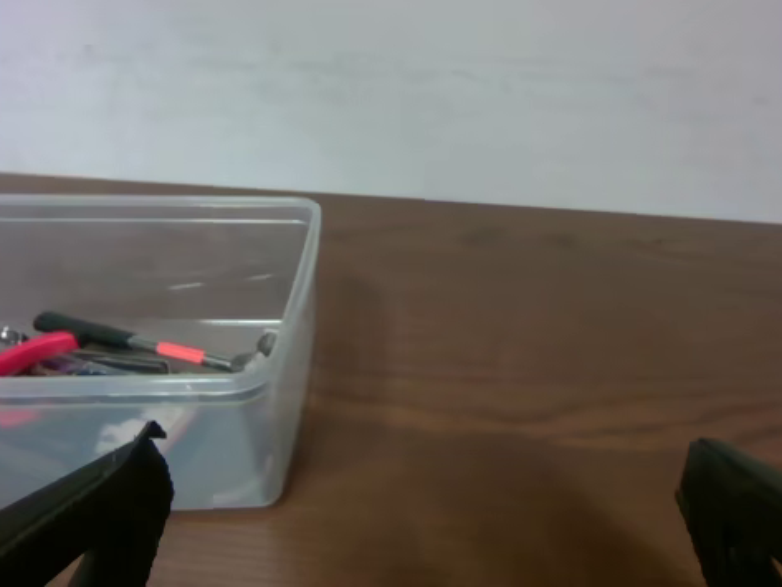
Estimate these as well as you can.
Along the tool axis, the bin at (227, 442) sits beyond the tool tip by 4.5 in.
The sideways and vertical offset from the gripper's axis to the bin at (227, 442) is 3.4 in to the left and 3.5 in down.
